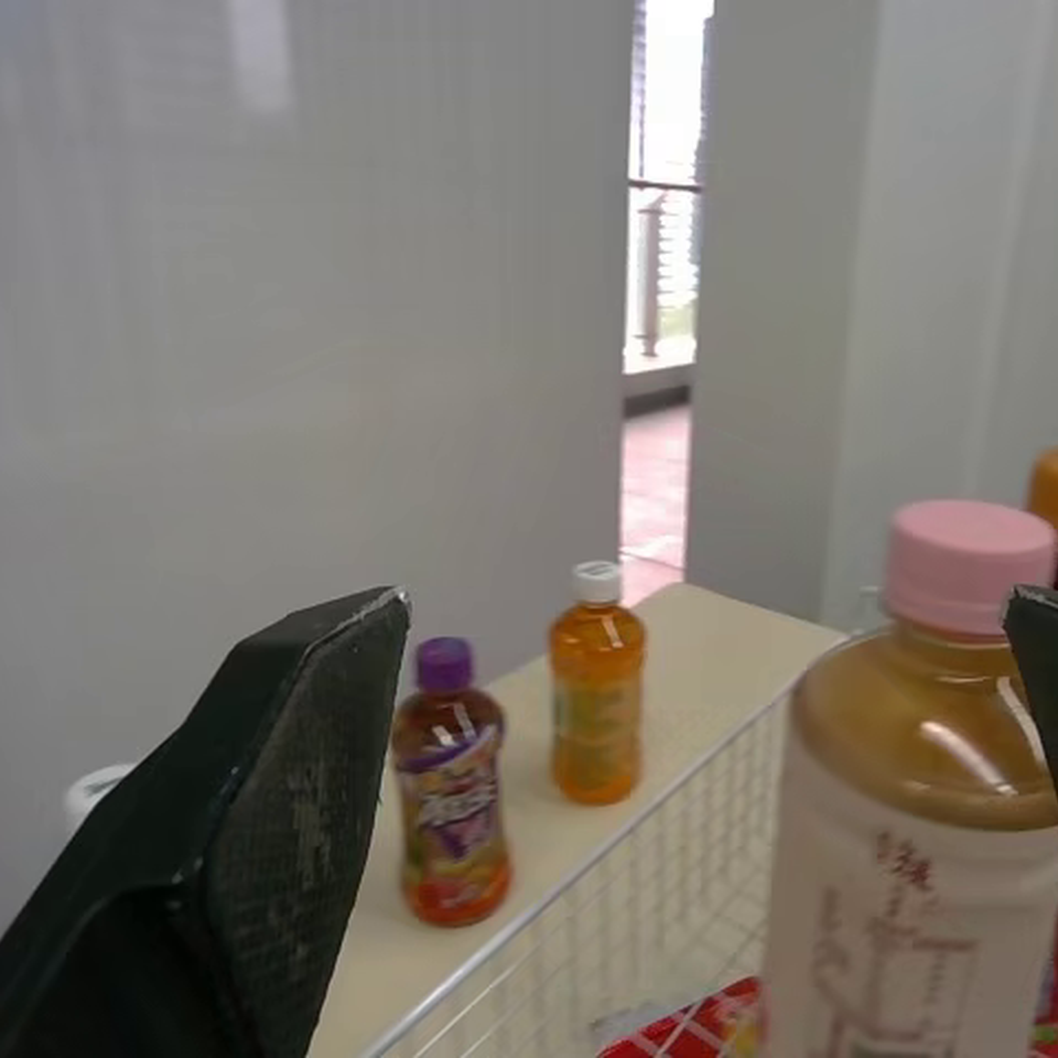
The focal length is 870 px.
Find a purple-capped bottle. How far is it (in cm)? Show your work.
Pixel: (448, 776)
Opposite edges: (397, 784), (500, 780)
Size in pixels = sqrt((500 - 397)**2 + (784 - 780)**2) = 103 px
True size ~ 5.2 cm
Depth = focal length * true size / size in pixels = 870 * 5.2 / 103 = 43.9 cm
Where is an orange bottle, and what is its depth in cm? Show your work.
Pixel: (594, 706)
Opposite edges: (596, 563), (596, 805)
Size in pixels = 805 - 563 = 242 px
True size ~ 15.9 cm
Depth = focal length * true size / size in pixels = 870 * 15.9 / 242 = 57.2 cm
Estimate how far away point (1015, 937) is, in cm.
15.4
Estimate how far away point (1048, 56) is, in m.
0.91
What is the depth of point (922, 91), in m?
0.83
